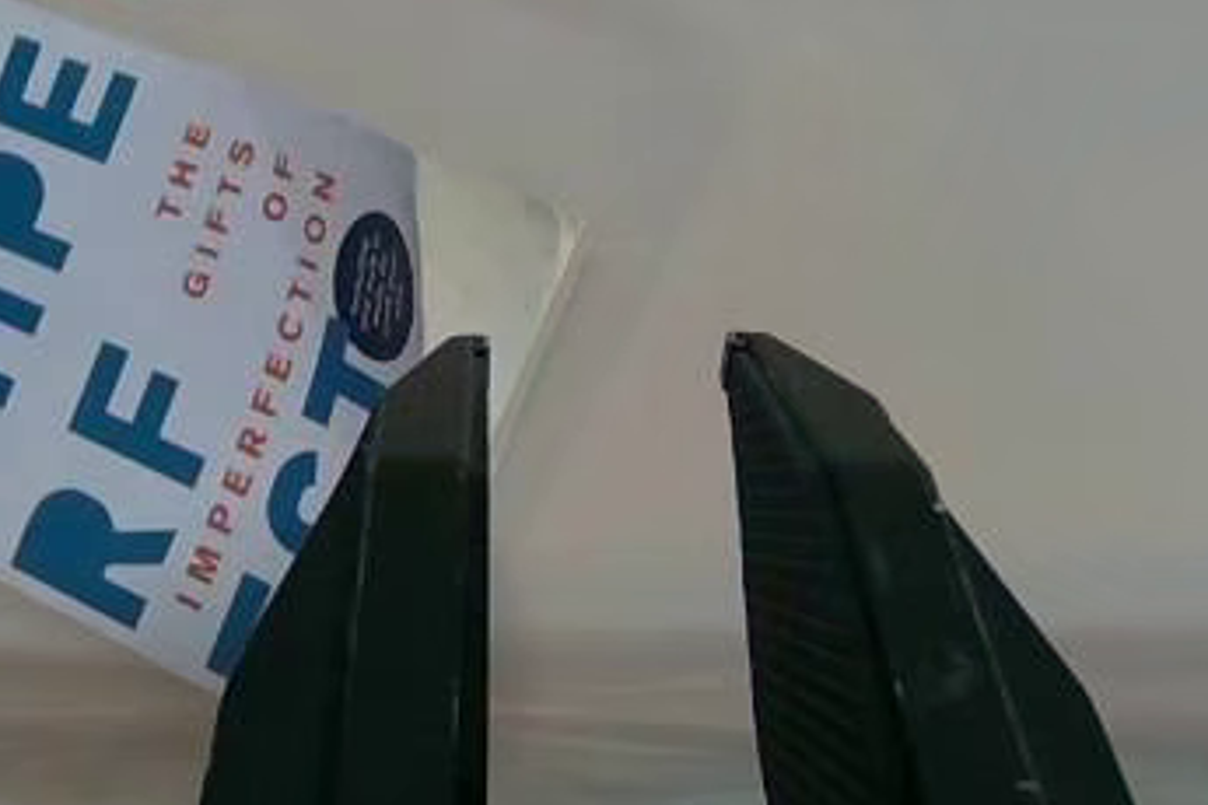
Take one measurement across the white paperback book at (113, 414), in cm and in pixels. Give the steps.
Actual size ≈ 14.4 cm
Edge pixels: (33, 597), (259, 85)
Apparent size = √((259 - 33)² + (597 - 85)²) = 560 px
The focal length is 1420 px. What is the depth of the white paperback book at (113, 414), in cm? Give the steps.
Depth = focal length · actual size / apparent size = 1420 · 14.4 / 560 = 36.5 cm
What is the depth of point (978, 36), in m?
0.39
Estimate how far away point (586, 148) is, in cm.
39.3
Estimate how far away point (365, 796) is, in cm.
6.8
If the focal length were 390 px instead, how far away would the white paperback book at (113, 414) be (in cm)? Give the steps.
Depth = focal length · actual size / apparent size = 390 · 14.4 / 560 = 10.0 cm
